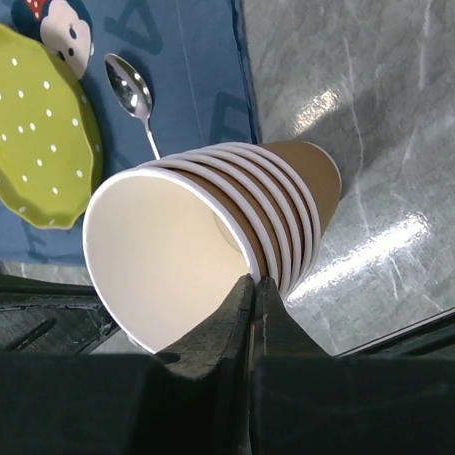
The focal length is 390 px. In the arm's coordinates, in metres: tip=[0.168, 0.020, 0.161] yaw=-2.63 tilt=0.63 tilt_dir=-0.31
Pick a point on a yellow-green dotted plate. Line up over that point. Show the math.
Yellow-green dotted plate: at (28, 125)
Where the gripper would land: (288, 255)
Gap right in the image ≈ -0.339 m
Gap up in the image ≈ 0.019 m
Image right, in the arm's axes = (cos(yaw), sin(yaw)) = (cos(-2.63), sin(-2.63)) = (-0.872, -0.490)
Image up, in the arm's axes = (-sin(yaw), cos(yaw)) = (0.490, -0.872)
Move = gap right * image right + gap up * image up = -0.339 * (-0.872, -0.490) + 0.019 * (0.490, -0.872) = (0.305, 0.150) m
Target = tip + move = (0.168, 0.020) + (0.305, 0.150) = (0.473, 0.170) m
Length of the move = sqrt(0.305^2 + 0.150^2) = 0.340 m
Lined up to begin with (within 0.02 m)? 0.340 >= 0.02, so no
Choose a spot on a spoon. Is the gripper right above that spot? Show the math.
Spoon: at (133, 96)
Where the gripper would land: (288, 255)
Gap right in the image ≈ -0.189 m
Gap up in the image ≈ 0.051 m
Image right, in the arm's axes = (cos(yaw), sin(yaw)) = (cos(-2.63), sin(-2.63)) = (-0.872, -0.490)
Image up, in the arm's axes = (-sin(yaw), cos(yaw)) = (0.490, -0.872)
Move = gap right * image right + gap up * image up = -0.189 * (-0.872, -0.490) + 0.051 * (0.490, -0.872) = (0.190, 0.048) m
Target = tip + move = (0.168, 0.020) + (0.190, 0.048) = (0.358, 0.068) m
Length of the move = sqrt(0.190^2 + 0.048^2) = 0.196 m
Lined up (within 0.02 m)? 0.196 >= 0.02, so no
